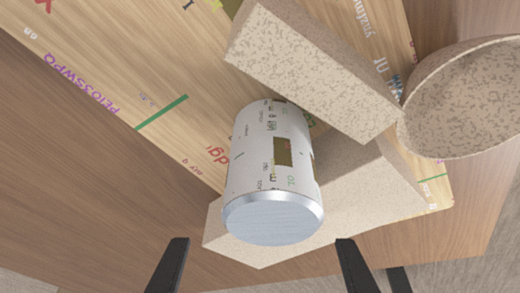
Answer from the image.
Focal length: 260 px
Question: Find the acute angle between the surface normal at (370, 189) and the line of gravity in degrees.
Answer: 0 deg.

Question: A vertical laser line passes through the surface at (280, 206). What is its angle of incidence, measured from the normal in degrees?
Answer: 0 deg.

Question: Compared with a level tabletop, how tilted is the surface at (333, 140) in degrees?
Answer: 90 deg.

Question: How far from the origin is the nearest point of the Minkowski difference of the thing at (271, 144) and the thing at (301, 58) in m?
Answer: 0.032 m.

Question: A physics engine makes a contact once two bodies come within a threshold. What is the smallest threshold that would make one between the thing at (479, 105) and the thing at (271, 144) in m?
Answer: 0.064 m.

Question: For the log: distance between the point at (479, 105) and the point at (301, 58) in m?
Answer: 0.172 m.

